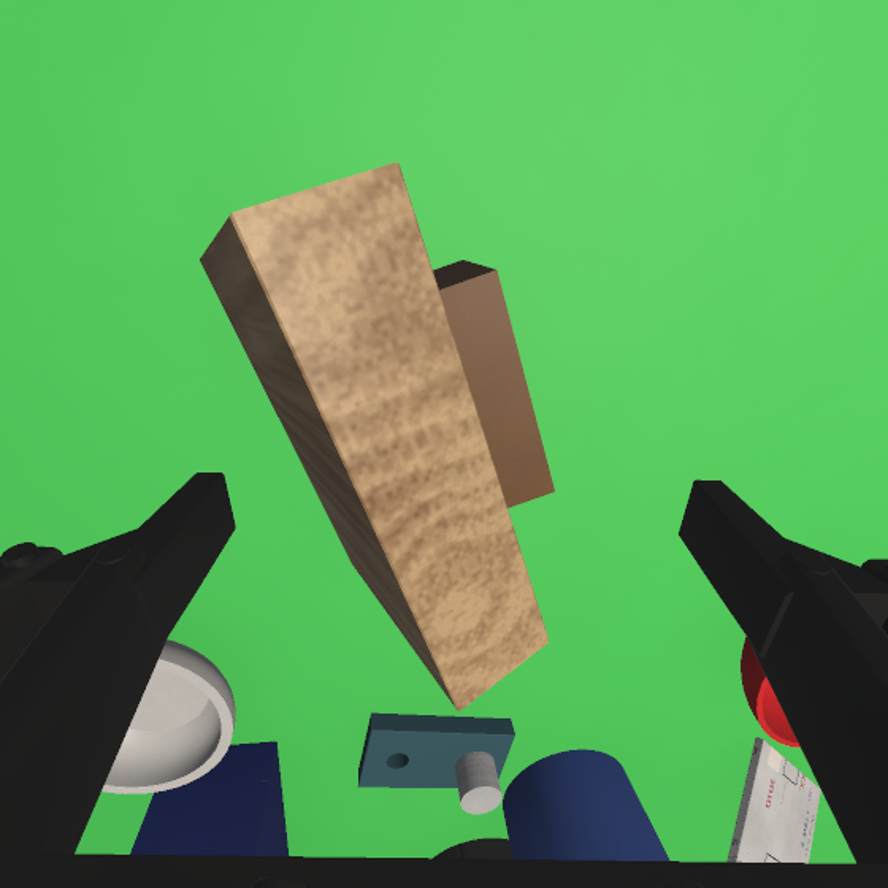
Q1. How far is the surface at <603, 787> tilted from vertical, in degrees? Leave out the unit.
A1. 2

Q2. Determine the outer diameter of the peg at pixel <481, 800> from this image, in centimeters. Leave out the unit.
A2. 2

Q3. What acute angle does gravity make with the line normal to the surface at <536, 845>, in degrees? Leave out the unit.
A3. 88

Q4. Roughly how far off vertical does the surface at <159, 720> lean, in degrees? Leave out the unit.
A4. 90

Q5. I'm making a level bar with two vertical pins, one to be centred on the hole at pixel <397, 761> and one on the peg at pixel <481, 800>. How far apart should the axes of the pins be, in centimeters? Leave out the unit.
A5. 4

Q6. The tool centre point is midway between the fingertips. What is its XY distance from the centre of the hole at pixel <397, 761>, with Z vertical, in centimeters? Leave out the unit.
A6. 20

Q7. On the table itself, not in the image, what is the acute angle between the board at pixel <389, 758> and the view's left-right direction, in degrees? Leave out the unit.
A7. 12

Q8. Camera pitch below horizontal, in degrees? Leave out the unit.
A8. 66

